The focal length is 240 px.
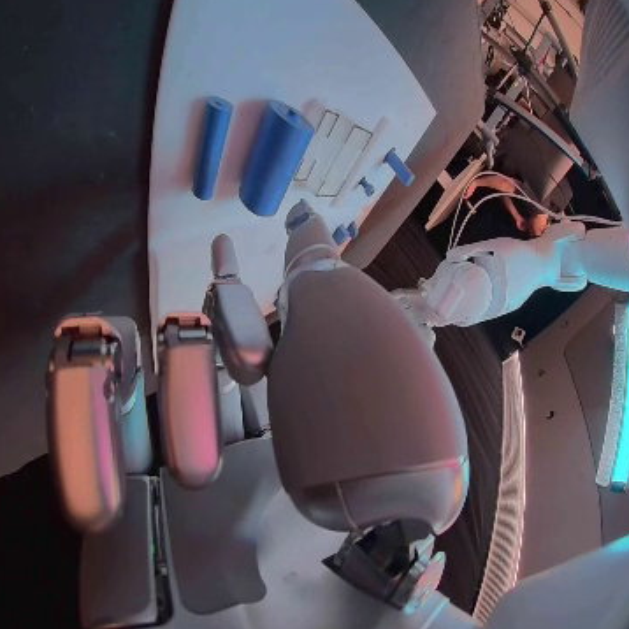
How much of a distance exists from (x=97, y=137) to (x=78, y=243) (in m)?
0.058

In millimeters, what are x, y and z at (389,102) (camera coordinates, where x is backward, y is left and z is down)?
(-210, -87, -180)

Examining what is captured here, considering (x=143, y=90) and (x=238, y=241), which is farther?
(x=238, y=241)

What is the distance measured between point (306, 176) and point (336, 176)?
38mm

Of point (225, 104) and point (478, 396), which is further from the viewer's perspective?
point (478, 396)

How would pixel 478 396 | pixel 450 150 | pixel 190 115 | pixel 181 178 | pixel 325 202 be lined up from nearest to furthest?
pixel 190 115
pixel 181 178
pixel 325 202
pixel 450 150
pixel 478 396

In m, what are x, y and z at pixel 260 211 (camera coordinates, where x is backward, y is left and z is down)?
(-0.158, 0.037, -0.059)

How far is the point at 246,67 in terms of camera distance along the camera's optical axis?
99 mm

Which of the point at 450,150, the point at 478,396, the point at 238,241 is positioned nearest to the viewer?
the point at 238,241

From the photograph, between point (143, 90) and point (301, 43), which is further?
point (301, 43)

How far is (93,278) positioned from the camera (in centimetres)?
11.7

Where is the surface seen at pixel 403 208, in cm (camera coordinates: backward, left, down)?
(-61.1, -25.2, -23.1)

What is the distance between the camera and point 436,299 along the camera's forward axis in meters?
0.387

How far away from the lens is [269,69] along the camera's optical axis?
0.357ft

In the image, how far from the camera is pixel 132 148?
88 millimetres

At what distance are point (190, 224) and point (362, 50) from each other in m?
0.176

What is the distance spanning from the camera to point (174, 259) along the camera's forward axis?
0.167m

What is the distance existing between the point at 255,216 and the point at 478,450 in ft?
6.745

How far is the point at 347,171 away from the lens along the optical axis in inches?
8.75

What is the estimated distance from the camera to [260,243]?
0.796 feet

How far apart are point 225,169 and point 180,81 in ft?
0.208

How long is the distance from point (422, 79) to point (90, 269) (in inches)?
14.54

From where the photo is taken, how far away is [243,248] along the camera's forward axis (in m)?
0.229
